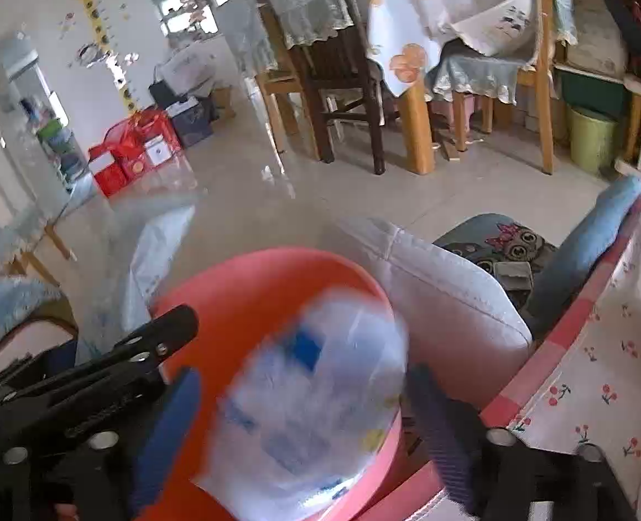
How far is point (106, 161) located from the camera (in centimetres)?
223.2

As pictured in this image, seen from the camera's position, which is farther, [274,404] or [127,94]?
[127,94]

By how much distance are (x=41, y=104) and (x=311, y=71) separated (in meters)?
3.706

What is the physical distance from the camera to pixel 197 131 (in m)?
2.640

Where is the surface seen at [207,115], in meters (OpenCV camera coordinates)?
(-0.987, -1.294, 2.716)

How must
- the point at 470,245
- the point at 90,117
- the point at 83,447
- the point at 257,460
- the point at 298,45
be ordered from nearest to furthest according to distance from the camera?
the point at 83,447
the point at 257,460
the point at 470,245
the point at 298,45
the point at 90,117

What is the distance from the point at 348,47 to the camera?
1.039m

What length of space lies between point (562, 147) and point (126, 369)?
1721 mm

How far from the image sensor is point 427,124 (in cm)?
117.0

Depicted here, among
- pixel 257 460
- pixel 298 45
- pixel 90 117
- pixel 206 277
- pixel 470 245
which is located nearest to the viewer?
pixel 257 460

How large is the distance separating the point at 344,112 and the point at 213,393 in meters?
1.374

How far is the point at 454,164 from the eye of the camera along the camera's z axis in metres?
1.285

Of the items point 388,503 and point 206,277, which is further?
point 206,277

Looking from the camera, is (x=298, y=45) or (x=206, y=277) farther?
(x=298, y=45)

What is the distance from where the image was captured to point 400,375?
0.328 ft

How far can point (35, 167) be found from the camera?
2.501 meters

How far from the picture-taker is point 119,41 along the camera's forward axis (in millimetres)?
2098

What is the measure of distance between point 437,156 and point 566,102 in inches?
25.54

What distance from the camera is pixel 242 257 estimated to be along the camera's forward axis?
0.845 ft

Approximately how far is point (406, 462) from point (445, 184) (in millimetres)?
1172

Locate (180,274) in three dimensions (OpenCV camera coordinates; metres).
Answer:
(-0.528, 0.048, 1.213)

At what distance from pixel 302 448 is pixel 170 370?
195 mm

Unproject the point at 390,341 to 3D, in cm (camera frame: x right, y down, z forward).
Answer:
(2.2, 2.5, 10.3)
